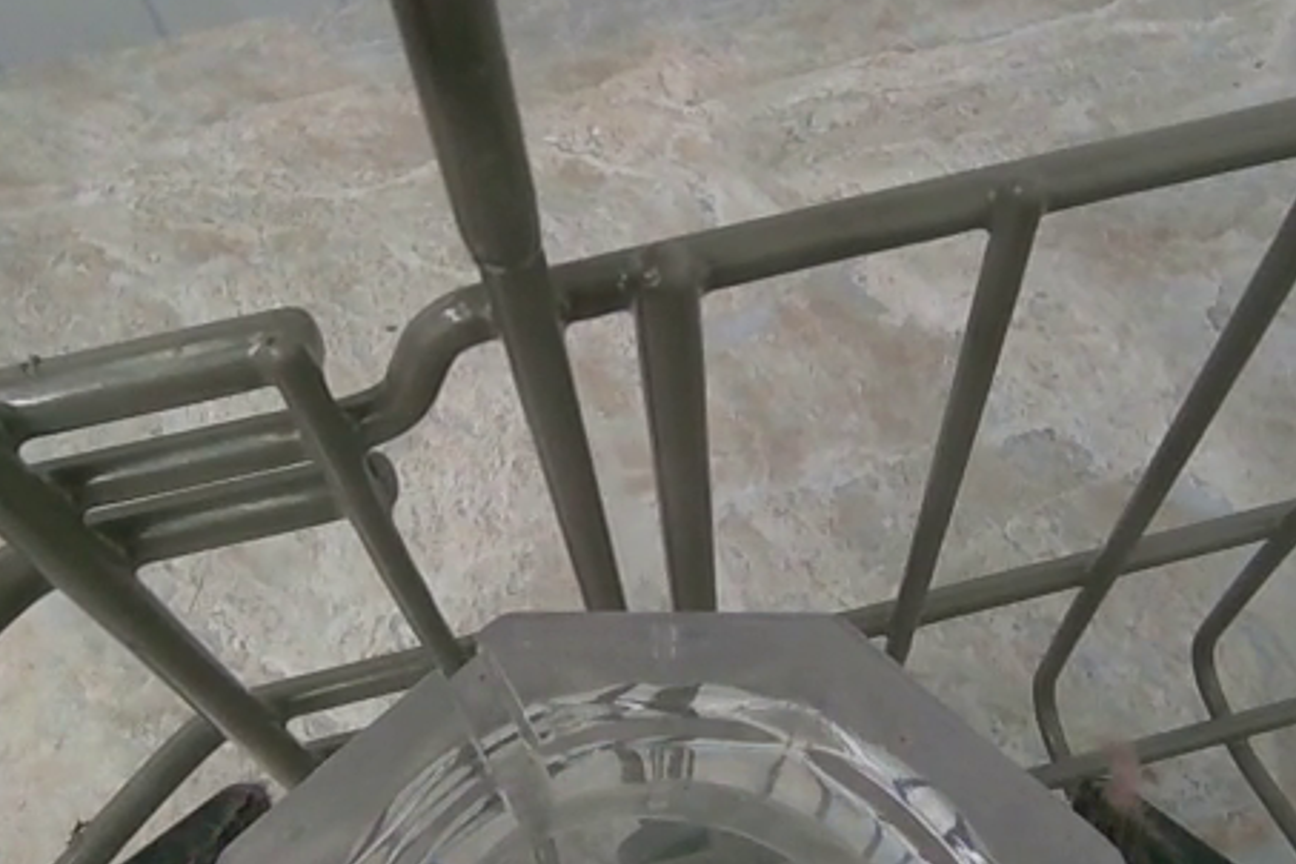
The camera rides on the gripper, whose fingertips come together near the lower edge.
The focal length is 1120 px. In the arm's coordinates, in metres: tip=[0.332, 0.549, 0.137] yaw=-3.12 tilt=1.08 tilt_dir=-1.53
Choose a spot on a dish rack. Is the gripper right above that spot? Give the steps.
Dish rack: at (424, 4)
Where the gripper would land: (673, 845)
Gap right in the image ≈ -0.010 m
Gap up in the image ≈ 0.021 m
Image right, in the arm's axes = (cos(yaw), sin(yaw)) = (cos(-3.12), sin(-3.12)) = (-1.000, -0.022)
Image up, in the arm's axes = (-sin(yaw), cos(yaw)) = (0.022, -1.000)
Move = gap right × image right + gap up × image up = -0.010 × (-1.000, -0.022) + 0.021 × (0.022, -1.000) = (0.010, -0.021) m
Target = tip + move = (0.332, 0.549) + (0.010, -0.021) = (0.342, 0.528) m
Distance to move = √(0.010² + (-0.021)²) = 0.023 m
Lined up (within 0.02 m)? 0.023 ≥ 0.02, so no
